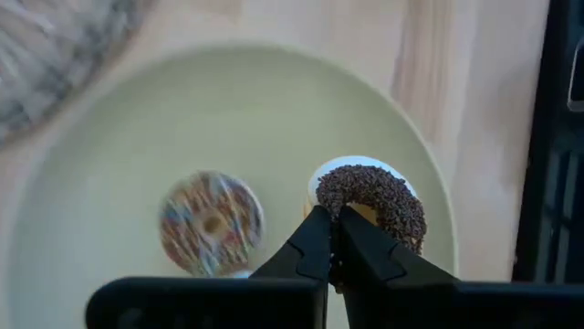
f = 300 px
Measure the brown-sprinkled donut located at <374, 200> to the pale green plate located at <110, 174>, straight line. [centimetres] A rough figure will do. about 14 cm
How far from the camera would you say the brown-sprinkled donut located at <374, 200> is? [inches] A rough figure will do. about 4 in
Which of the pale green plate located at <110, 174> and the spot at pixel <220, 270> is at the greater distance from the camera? the pale green plate located at <110, 174>
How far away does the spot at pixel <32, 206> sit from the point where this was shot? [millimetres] about 161 mm
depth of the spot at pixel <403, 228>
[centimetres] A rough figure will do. about 11 cm
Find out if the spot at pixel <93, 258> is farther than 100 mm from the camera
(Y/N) Y
